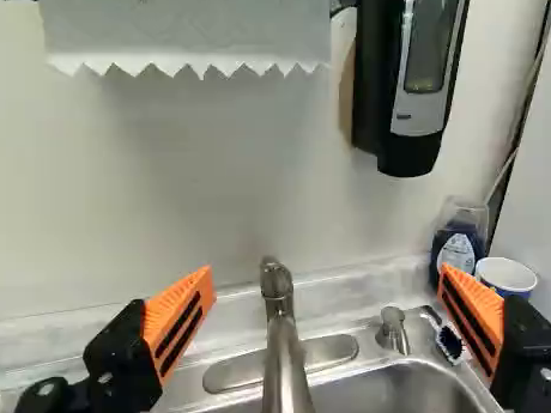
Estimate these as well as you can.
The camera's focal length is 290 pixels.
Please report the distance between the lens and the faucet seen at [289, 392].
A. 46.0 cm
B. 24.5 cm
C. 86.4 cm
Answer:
B
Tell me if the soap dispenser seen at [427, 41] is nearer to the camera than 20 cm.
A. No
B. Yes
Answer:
A
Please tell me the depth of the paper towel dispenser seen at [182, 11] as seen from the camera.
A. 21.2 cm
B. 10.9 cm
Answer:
A
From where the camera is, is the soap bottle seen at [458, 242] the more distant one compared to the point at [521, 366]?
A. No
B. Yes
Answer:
B
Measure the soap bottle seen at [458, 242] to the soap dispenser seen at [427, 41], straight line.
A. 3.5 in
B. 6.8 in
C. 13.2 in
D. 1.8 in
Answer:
C
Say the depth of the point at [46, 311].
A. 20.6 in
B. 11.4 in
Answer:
A
